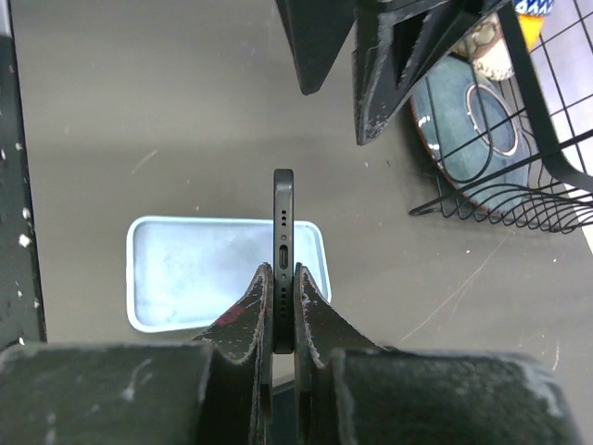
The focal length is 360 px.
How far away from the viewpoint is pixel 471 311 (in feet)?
1.270

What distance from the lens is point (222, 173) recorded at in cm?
29.2

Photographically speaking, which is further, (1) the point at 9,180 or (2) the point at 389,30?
(1) the point at 9,180

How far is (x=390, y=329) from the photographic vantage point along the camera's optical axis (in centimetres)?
32.8

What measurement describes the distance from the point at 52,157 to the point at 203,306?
140 millimetres

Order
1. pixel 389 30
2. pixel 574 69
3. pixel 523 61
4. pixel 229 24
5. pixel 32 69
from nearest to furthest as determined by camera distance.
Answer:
1. pixel 389 30
2. pixel 32 69
3. pixel 523 61
4. pixel 229 24
5. pixel 574 69

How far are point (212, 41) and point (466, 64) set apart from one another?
32.7 cm

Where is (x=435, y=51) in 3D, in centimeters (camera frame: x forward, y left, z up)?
(18.2, -7.0, 8.8)

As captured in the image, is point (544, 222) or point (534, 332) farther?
point (544, 222)

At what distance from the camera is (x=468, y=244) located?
418 mm

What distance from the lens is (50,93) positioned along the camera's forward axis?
0.246m

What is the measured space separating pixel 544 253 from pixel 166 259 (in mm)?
496

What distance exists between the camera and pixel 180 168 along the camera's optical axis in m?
0.276

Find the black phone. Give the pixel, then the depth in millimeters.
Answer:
(283, 213), 133 millimeters

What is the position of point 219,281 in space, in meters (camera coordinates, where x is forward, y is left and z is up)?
(0.263, 0.056, -0.040)

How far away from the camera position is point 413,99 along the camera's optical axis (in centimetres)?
38.7

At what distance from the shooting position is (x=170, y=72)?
0.969ft

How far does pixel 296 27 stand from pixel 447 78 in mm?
263
